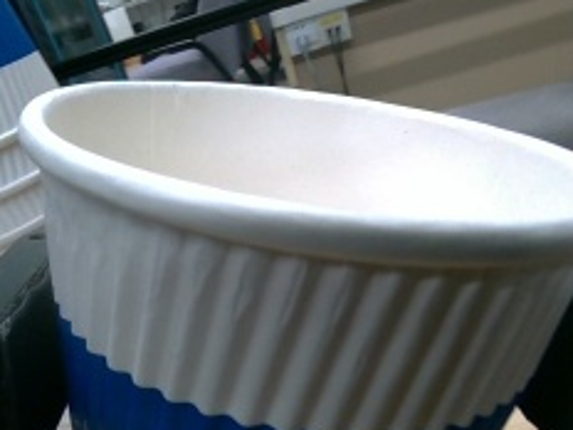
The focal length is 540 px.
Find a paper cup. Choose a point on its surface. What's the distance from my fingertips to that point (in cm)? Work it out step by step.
Where the fingertips would meet: at (280, 253), depth ≈ 11.2 cm
Paper cup: at (309, 297), depth ≈ 5.0 cm
Ahead = object depth - fingertip depth = 5.0 - 11.2 = -6.2 cm
Right of the fingertips ≈ -0.2 cm
Down from the fingertips ≈ 0.0 cm
Distance = √(ahead² + right² + down²) = √((-6.2)² + (-0.2)² + 0.0²) = 6.2 cm
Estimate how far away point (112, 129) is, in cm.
9.3
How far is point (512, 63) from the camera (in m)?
1.433
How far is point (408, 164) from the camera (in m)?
0.112
